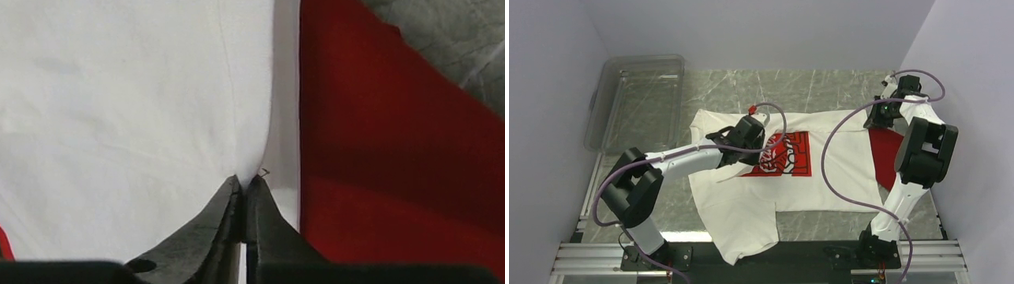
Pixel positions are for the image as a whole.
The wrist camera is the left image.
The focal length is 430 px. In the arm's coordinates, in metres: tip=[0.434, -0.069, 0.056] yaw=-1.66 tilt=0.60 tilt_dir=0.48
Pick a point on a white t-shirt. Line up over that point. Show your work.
White t-shirt: at (99, 70)
Spot straight below the gripper: (283, 144)
Error right in the picture ≈ -0.067 m
Error up in the picture ≈ 0.034 m
Picture right, in the arm's axes = (cos(yaw), sin(yaw)) = (cos(-1.66), sin(-1.66)) = (-0.089, -0.996)
Picture up, in the arm's axes = (-sin(yaw), cos(yaw)) = (0.996, -0.089)
Move = error right × picture right + error up × picture up = -0.067 × (-0.089, -0.996) + 0.034 × (0.996, -0.089) = (0.040, 0.064) m
New position = tip + move = (0.434, -0.069) + (0.040, 0.064) = (0.474, -0.005) m
Length of the move = √(0.040² + 0.064²) = 0.075 m
Lined up already (within 0.02 m)? 0.075 ≥ 0.02, so no
